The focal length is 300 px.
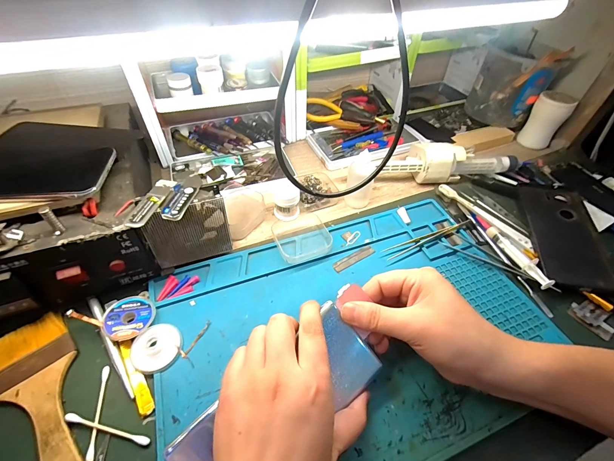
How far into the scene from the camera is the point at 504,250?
35.7cm

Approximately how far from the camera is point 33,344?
0.880ft

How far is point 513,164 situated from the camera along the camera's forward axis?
17.09 inches

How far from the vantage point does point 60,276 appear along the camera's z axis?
260 millimetres

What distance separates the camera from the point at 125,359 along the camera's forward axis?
0.267 m

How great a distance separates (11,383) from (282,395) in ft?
0.779

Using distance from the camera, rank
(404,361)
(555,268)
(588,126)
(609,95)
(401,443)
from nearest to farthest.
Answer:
1. (401,443)
2. (404,361)
3. (555,268)
4. (609,95)
5. (588,126)

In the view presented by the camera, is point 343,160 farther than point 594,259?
Yes

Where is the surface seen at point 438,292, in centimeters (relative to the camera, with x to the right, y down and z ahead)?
(10.4, 4.9, 23.6)

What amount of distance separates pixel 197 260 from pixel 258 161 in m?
0.204

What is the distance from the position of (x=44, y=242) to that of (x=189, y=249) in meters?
0.119

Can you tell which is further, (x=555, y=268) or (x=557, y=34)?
(x=557, y=34)

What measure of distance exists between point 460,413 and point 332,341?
0.395ft

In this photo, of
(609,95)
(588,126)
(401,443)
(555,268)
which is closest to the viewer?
(401,443)

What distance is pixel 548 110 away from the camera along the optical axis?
47.8 centimetres

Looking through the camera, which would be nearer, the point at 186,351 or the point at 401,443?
the point at 401,443

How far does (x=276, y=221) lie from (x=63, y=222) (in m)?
0.220

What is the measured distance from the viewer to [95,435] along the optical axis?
0.231m

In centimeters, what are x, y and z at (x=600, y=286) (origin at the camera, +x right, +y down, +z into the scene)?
(31.4, 6.0, 31.8)

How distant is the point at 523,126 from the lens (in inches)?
21.06

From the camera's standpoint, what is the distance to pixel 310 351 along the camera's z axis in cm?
21.1

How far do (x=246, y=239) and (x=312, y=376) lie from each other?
0.211m

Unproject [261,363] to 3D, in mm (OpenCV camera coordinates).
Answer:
(-32, 93, 208)
